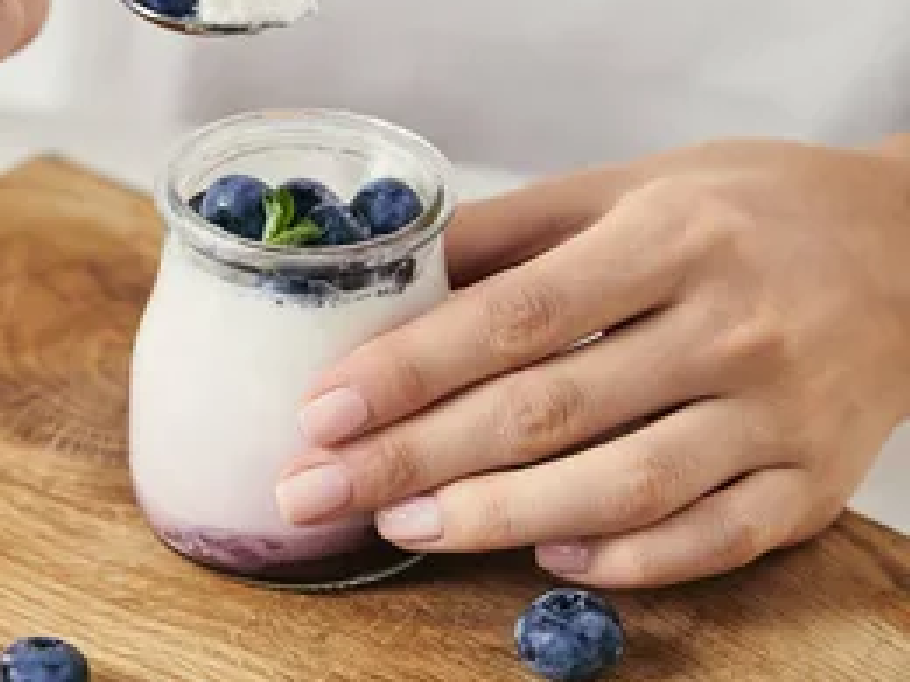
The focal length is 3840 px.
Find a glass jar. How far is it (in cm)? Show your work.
Location: (271, 341)
Edges: (215, 564), (327, 110)
Size in pixels = √((327 - 215)² + (564 - 110)²) = 468 px
True size ≈ 9.0 cm
Distance from the camera = focal length × true size / size in pixels = 3840 × 9.0 / 468 = 73.8 cm
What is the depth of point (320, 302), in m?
0.730
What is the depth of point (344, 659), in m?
0.722
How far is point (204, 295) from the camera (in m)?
0.737
